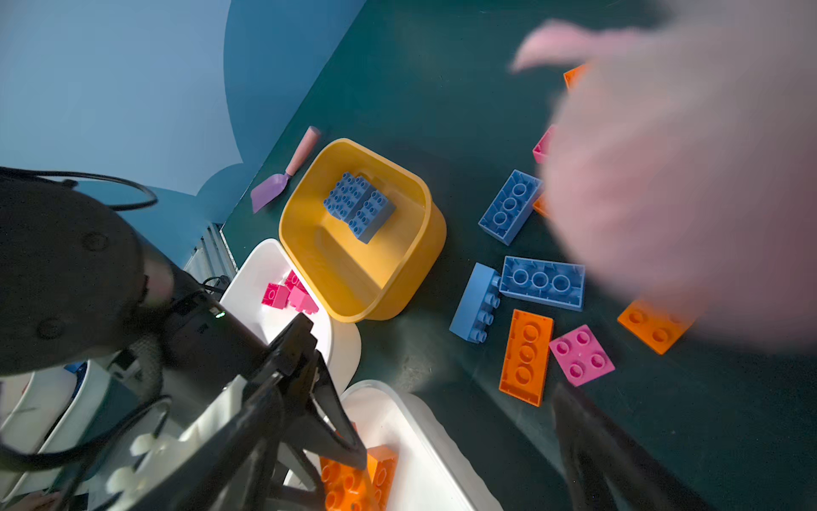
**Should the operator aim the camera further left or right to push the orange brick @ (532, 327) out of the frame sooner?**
Left.

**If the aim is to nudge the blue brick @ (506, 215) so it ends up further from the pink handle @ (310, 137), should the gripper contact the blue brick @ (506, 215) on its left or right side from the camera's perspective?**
Left.

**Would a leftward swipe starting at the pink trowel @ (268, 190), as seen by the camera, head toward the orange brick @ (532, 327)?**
No.

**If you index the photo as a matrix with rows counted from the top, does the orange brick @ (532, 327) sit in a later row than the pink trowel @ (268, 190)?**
Yes.

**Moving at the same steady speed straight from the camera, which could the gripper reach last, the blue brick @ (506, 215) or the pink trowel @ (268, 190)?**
The pink trowel.

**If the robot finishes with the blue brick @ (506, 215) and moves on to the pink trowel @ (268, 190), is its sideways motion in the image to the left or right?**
Left.

